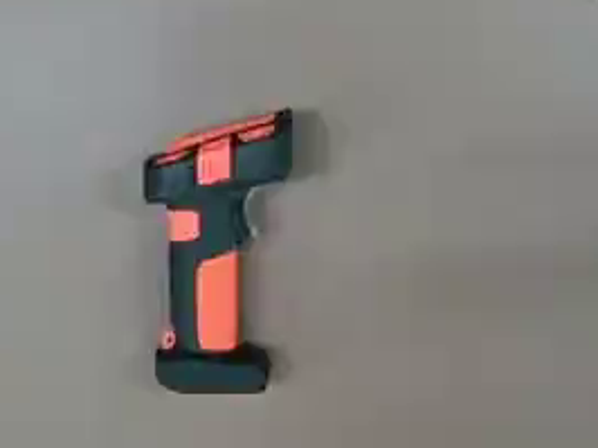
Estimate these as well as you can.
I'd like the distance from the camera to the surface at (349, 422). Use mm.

636

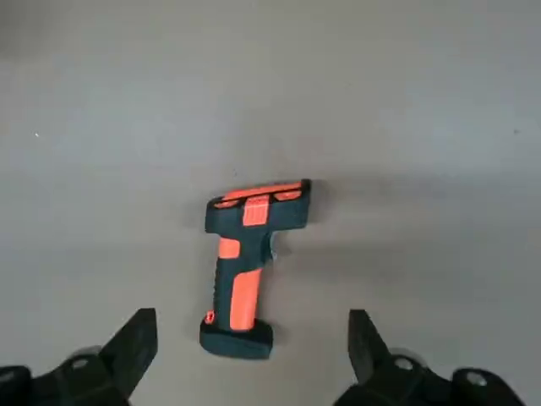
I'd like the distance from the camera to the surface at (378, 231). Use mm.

356

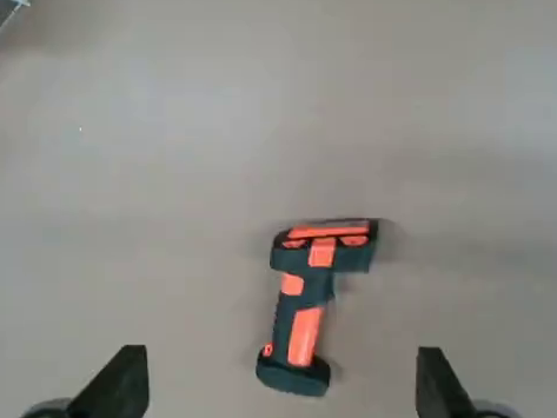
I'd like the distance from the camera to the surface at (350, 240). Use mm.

424

